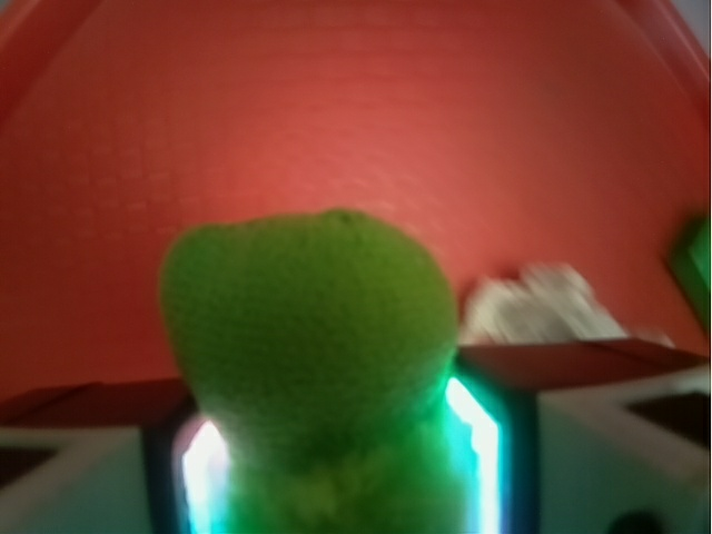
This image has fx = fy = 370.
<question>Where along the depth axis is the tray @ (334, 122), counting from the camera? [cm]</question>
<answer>11.8 cm</answer>
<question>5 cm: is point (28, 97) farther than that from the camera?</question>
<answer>yes</answer>
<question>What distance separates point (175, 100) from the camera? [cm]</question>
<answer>11.2 cm</answer>
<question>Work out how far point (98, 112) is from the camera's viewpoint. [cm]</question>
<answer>11.0 cm</answer>
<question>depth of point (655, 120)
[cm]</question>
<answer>13.1 cm</answer>
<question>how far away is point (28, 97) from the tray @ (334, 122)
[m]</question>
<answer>0.099 m</answer>
